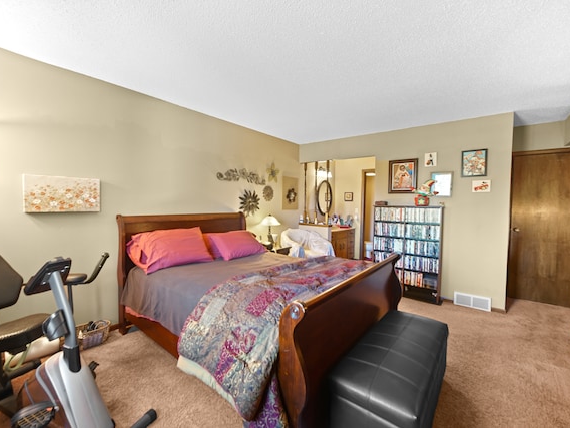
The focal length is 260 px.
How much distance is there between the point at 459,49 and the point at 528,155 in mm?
2765

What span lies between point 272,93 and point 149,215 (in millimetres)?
1960

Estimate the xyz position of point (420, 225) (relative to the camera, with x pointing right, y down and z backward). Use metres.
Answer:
(1.98, 0.16, -3.79)

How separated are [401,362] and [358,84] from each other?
7.97 feet

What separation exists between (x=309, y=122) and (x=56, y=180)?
3.00 m

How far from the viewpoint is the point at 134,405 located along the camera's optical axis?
69.8 inches

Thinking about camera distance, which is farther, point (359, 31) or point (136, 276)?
point (136, 276)

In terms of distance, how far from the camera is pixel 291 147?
5053 millimetres

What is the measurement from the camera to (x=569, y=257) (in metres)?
3.47

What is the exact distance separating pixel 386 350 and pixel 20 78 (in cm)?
351

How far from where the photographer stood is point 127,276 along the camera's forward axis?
2.84 m

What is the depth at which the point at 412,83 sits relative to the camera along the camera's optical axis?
8.39 feet

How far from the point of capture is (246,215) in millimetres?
4185

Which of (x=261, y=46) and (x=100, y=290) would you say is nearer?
(x=261, y=46)

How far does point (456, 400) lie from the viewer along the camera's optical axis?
1806 mm

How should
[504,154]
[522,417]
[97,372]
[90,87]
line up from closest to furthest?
[522,417], [97,372], [90,87], [504,154]

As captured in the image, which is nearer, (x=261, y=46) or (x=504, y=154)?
(x=261, y=46)

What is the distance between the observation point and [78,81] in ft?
8.35

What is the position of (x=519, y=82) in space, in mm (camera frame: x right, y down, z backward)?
(2242, -1255, -2449)

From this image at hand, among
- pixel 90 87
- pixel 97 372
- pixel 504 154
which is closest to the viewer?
pixel 97 372

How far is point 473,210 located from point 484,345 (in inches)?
68.3

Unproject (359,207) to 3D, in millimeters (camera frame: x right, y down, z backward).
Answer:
(1746, -144, -6109)

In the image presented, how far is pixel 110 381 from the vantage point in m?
2.01
